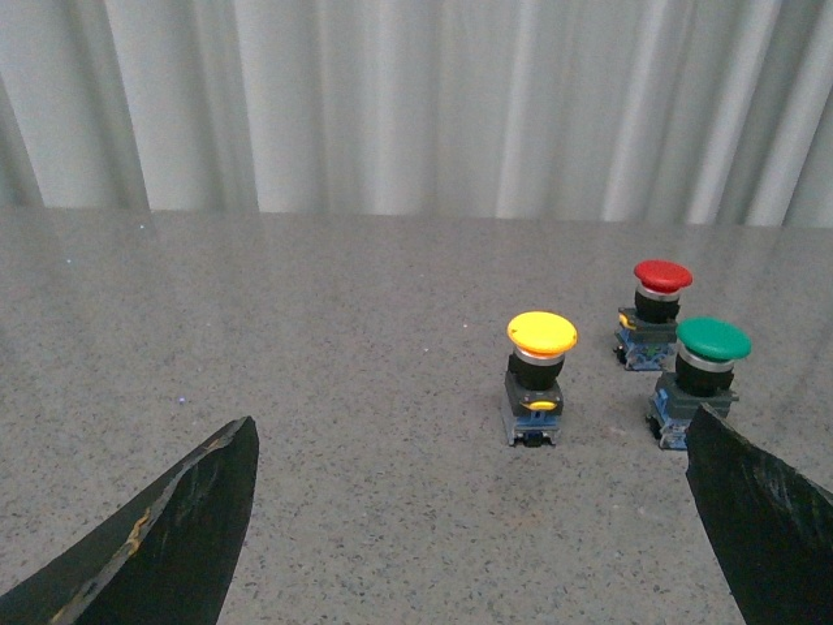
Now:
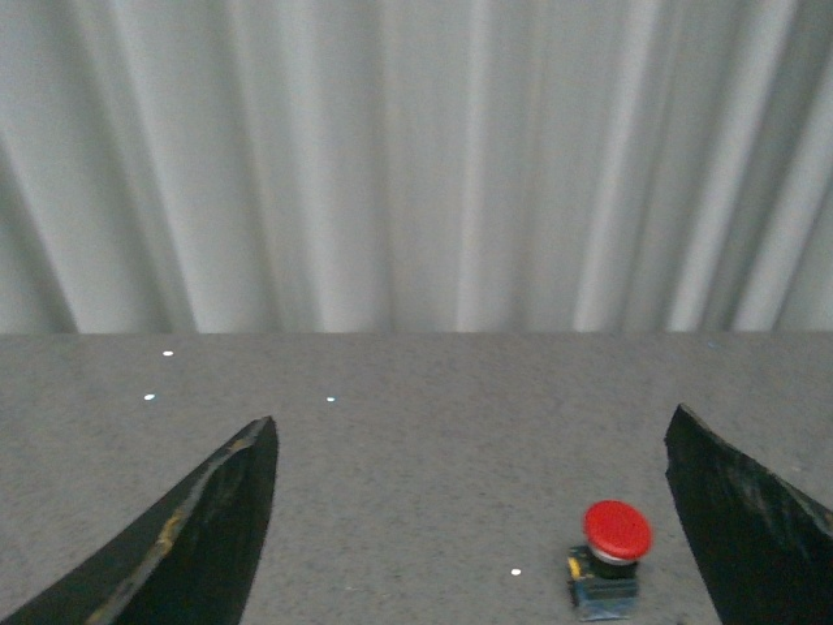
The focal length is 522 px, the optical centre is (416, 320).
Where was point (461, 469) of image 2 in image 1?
[512, 293]
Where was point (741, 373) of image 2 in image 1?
[755, 248]
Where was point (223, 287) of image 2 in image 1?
[286, 165]
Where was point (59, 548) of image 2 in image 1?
[168, 328]
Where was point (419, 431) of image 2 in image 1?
[471, 272]
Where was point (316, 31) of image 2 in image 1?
out of view
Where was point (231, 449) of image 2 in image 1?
on the gripper
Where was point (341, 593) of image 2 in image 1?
[420, 354]
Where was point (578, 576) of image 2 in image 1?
[627, 327]
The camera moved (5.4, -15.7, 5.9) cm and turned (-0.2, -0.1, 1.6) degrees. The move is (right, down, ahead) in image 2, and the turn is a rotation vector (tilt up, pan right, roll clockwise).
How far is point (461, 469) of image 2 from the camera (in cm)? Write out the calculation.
In image 1: (512, 293)
Lens distortion: small
Without the rotation = (512, 293) rotated by (0.2, 0.1, -1.6) degrees = (512, 288)
Parallax in y = 288 - 469 = -181 px
Pixels from centre = 288 - 320 = -32 px
Depth = (focal length * move down - pixels from centre * move ahead) / parallax = (522 * (-15.7) - (-32) * 5.9) / (-181) = (-8195.4 - (-188.8)) / (-181) = -8006.6 / (-181) = 44.2 cm
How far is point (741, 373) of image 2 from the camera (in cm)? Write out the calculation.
In image 1: (755, 248)
Lens distortion: small
Without the rotation = (755, 248) rotated by (0.2, 0.1, -1.6) degrees = (754, 237)
Parallax in y = 237 - 373 = -136 px
Pixels from centre = 237 - 320 = -83 px
Depth = (focal length * move down - pixels from centre * move ahead) / parallax = (522 * (-15.7) - (-83) * 5.9) / (-136) = (-8195.4 - (-489.7)) / (-136) = -7705.7 / (-136) = 56.7 cm
